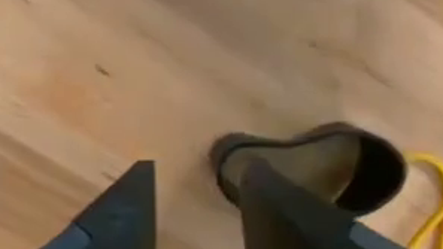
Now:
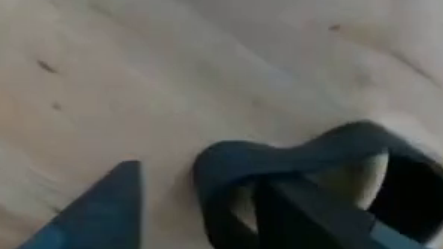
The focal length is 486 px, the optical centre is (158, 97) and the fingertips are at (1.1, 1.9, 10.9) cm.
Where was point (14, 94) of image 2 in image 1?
[83, 92]
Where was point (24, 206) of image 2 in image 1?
[92, 176]
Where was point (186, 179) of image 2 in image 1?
[206, 158]
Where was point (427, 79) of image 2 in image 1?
[387, 85]
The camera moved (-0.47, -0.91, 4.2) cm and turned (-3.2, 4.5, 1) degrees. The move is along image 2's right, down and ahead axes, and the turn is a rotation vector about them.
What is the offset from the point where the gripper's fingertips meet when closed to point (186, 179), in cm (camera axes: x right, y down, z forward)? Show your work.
In image 1: (206, 158)
Lens distortion: small
With the camera's turn undone = (206, 158) rotated by (3.2, -4.5, -1) degrees = (168, 130)
Shift in y = 130 - 179 = -49 px
Pixels from centre = 130 - 97 = 33 px
Depth = (focal length * move down - pixels from centre * move ahead) / shift = (486 * (-0.91) - 33 * 4.2) / (-49) = (-442.26 - 138.6) / (-49) = -580.86 / (-49) = 11.9 cm
Right of the camera = (x - centre x) * depth / focal length = (186 - 158) * 11.9 / 486 = 0.7 cm
Down from the camera = (y - centre y) * depth / focal length = (179 - 97) * 11.9 / 486 = 2.0 cm
From the fingertips = (right, down, depth) - fingertips = (0.7, 2.0, 11.9) - (1.1, 1.9, 10.9) = (-0.4, 0.1, 1.0) cm
Is that point where the fingertips would close? maybe
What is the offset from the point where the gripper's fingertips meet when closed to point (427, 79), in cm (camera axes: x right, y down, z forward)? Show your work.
In image 1: (387, 85)
Lens distortion: small
With the camera's turn undone = (387, 85) rotated by (3.2, -4.5, -1) degrees = (342, 55)
Shift in x = 342 - 427 = -85 px
Pixels from centre = 342 - 158 = 184 px
Depth = (focal length * move right - pixels from centre * move ahead) / shift = (486 * (-0.47) - 184 * 4.2) / (-85) = (-228.42 - 772.8) / (-85) = -1001.22 / (-85) = 11.8 cm
Right of the camera = (x - centre x) * depth / focal length = (427 - 158) * 11.8 / 486 = 6.5 cm
Down from the camera = (y - centre y) * depth / focal length = (79 - 97) * 11.8 / 486 = -0.4 cm
From the fingertips = (right, down, depth) - fingertips = (6.5, -0.4, 11.8) - (1.1, 1.9, 10.9) = (5.4, -2.3, 0.9) cm
Is that point where the fingertips would close? no
